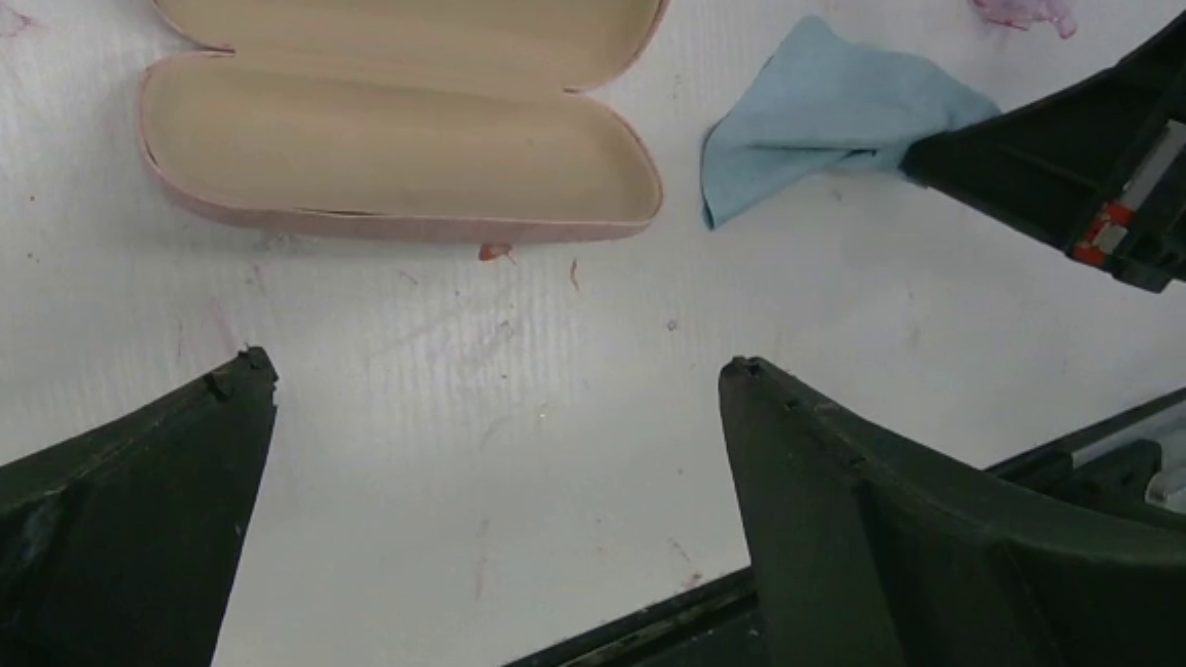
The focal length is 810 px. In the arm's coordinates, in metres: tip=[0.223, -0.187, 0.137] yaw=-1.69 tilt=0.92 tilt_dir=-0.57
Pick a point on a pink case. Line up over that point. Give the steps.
Pink case: at (403, 17)
Where the gripper would land: (324, 309)
Offset right in the image ≈ 0.024 m
Offset up in the image ≈ 0.092 m
Image right, in the arm's axes = (cos(yaw), sin(yaw)) = (cos(-1.69), sin(-1.69)) = (-0.119, -0.993)
Image up, in the arm's axes = (-sin(yaw), cos(yaw)) = (0.993, -0.119)
Move = offset right · image right + offset up · image up = 0.024 · (-0.119, -0.993) + 0.092 · (0.993, -0.119) = (0.088, -0.035) m
New position = tip + move = (0.223, -0.187) + (0.088, -0.035) = (0.311, -0.222) m
Length of the move = √(0.088² + (-0.035)²) = 0.095 m
Lined up already (within 0.02 m)? 0.095 ≥ 0.02, so no
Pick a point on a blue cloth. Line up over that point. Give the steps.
Blue cloth: at (832, 101)
Where the gripper would land: (324, 309)
Offset right in the image ≈ 0.224 m
Offset up in the image ≈ 0.079 m
Image right, in the arm's axes = (cos(yaw), sin(yaw)) = (cos(-1.69), sin(-1.69)) = (-0.119, -0.993)
Image up, in the arm's axes = (-sin(yaw), cos(yaw)) = (0.993, -0.119)
Move = offset right · image right + offset up · image up = 0.224 · (-0.119, -0.993) + 0.079 · (0.993, -0.119) = (0.052, -0.232) m
New position = tip + move = (0.223, -0.187) + (0.052, -0.232) = (0.275, -0.419) m
Length of the move = √(0.052² + (-0.232)²) = 0.238 m
Lined up already (within 0.02 m)? 0.238 ≥ 0.02, so no
